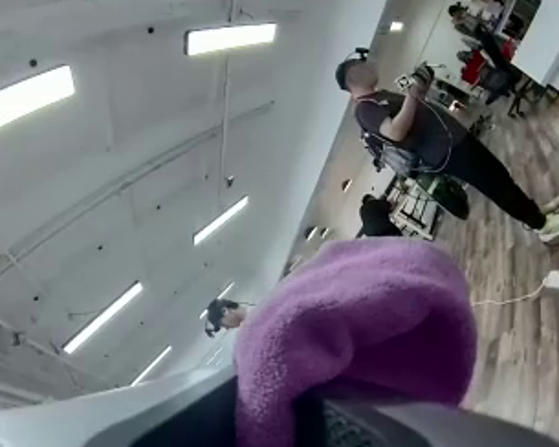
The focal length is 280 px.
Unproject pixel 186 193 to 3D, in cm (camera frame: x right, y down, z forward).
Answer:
(-145.3, -47.8, 417.3)

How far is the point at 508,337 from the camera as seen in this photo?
120.1cm

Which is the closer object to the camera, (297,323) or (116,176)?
(297,323)

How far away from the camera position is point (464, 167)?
1396 millimetres

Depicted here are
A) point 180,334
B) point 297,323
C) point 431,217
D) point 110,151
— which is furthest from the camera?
point 180,334

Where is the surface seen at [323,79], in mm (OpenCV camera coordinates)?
(650, -2096, 3792)

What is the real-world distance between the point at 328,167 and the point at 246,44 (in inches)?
115.52

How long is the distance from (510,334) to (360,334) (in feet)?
5.751

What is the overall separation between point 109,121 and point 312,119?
9.872 ft

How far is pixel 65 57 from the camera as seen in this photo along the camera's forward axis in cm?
156.1

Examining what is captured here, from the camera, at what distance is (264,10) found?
9.184 feet

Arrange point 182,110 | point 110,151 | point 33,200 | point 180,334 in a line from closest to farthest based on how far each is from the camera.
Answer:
point 33,200
point 110,151
point 182,110
point 180,334

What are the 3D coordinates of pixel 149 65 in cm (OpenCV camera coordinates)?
(-120.4, -149.9, 225.7)

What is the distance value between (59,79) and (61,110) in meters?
0.751

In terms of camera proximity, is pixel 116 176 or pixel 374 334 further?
pixel 116 176

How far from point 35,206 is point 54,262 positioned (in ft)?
2.995

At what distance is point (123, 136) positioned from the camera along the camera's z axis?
2499 mm

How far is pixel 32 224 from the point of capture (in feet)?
6.739

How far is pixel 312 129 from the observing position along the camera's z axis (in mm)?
4384

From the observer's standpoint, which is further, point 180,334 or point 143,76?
point 180,334

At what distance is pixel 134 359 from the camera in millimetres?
4873

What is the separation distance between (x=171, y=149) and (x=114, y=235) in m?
1.366

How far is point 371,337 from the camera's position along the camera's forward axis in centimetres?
9.0
